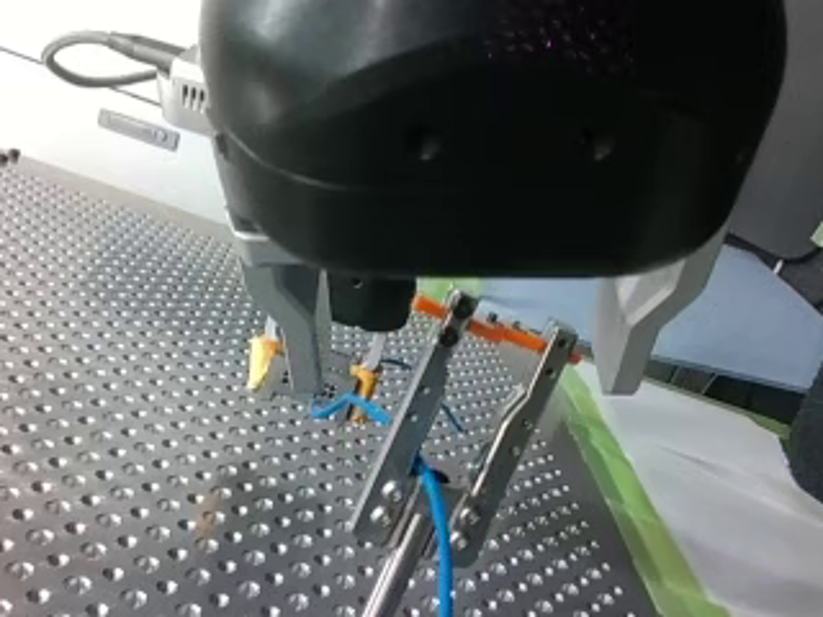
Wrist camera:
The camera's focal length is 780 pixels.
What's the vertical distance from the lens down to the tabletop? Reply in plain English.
The camera is 203 millimetres above the tabletop.

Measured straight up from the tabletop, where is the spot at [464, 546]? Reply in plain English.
The spot at [464, 546] is 109 millimetres above the tabletop.

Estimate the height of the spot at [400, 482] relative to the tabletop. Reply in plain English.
Relative to the tabletop, the height of the spot at [400, 482] is 119 millimetres.

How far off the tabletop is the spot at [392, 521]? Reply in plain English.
Measured up from the tabletop, the spot at [392, 521] is at 109 millimetres.

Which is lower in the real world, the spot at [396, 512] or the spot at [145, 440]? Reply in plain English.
The one that's lower is the spot at [145, 440].

